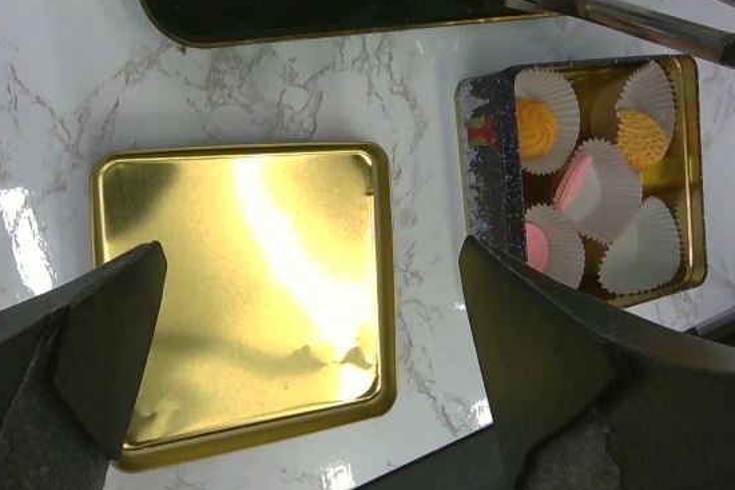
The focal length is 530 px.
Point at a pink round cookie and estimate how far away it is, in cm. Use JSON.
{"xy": [579, 170], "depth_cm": 36.1}
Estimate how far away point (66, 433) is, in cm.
9.2
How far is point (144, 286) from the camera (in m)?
0.133
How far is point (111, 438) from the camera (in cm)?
11.1
